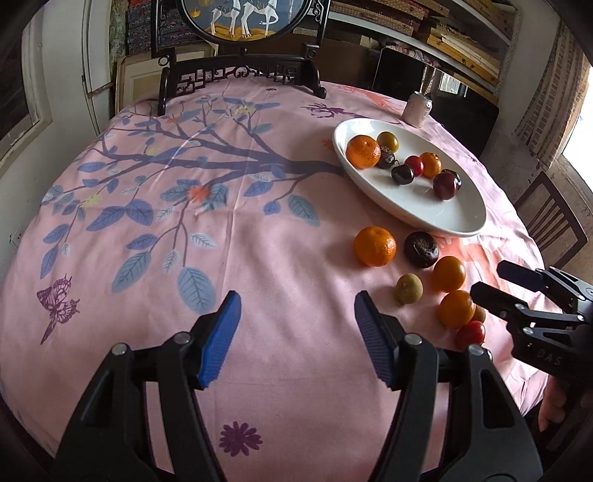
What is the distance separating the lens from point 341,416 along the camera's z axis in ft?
0.390

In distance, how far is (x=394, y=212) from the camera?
21.8 centimetres

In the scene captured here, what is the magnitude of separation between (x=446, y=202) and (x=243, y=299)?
302 millimetres

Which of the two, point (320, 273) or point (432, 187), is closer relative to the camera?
point (320, 273)

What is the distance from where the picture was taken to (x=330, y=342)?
0.505 ft

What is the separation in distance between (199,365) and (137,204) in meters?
0.209

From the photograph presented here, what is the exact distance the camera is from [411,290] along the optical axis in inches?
6.69

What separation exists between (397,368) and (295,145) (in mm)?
294

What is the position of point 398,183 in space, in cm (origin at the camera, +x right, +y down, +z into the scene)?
(13.6, -7.6, 27.7)

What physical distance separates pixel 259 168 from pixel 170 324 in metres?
0.194

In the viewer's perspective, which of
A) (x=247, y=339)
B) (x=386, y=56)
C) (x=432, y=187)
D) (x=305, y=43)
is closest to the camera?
(x=247, y=339)

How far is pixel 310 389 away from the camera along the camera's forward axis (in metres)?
0.130

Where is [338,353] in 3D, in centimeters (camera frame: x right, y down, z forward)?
(3.0, 8.1, 14.9)

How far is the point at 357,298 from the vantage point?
0.117 metres

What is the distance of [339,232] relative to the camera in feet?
0.716

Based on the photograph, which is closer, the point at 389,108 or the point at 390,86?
the point at 389,108

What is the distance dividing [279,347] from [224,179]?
183 millimetres

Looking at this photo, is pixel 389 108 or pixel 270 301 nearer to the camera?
pixel 270 301

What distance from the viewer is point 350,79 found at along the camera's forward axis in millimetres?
977

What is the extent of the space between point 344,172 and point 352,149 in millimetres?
31

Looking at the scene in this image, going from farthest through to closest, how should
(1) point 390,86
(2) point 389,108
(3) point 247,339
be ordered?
(1) point 390,86 → (2) point 389,108 → (3) point 247,339

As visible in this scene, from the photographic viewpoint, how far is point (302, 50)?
418mm

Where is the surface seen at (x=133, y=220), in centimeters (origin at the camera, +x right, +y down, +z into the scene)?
(-16.4, -1.9, 18.6)
